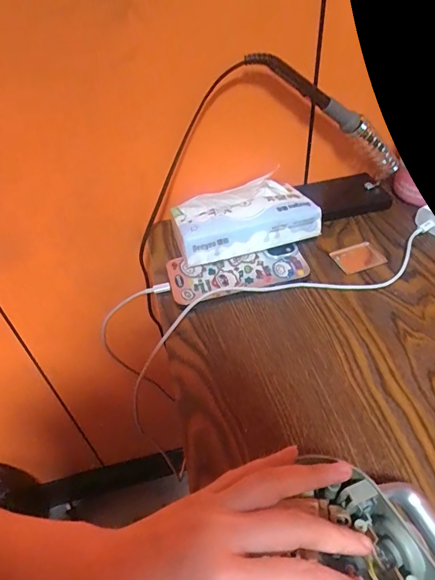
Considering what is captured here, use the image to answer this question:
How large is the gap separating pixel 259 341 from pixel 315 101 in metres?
0.262

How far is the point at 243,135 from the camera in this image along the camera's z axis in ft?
1.419

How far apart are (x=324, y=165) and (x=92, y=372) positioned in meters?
0.553

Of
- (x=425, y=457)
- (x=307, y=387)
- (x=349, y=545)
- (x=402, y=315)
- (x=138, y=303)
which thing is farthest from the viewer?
(x=138, y=303)

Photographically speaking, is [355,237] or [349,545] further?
[355,237]

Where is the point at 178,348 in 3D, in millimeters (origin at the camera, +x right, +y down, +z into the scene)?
(-35, 54, 368)

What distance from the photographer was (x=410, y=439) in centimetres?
29.7

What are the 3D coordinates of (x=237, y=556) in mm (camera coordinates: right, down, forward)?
(9, 116, 175)

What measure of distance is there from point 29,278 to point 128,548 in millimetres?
484

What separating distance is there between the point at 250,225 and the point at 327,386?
17.2 centimetres

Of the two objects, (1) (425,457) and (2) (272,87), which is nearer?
(1) (425,457)

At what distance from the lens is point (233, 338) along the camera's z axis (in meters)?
0.371

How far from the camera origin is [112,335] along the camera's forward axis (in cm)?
60.0

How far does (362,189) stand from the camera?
0.488 meters

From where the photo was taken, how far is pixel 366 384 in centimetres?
32.7

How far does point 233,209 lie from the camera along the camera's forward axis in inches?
16.32

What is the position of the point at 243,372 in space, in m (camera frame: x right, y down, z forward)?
(0.023, 0.071, 0.346)

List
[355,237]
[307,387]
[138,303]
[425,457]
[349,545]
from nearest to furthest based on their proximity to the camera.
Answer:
1. [349,545]
2. [425,457]
3. [307,387]
4. [355,237]
5. [138,303]

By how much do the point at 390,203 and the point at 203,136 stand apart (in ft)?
0.762

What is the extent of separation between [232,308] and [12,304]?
0.439 metres

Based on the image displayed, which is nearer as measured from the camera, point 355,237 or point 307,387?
point 307,387

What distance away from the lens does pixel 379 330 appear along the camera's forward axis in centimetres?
36.3

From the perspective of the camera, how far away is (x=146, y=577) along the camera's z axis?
18.1 centimetres
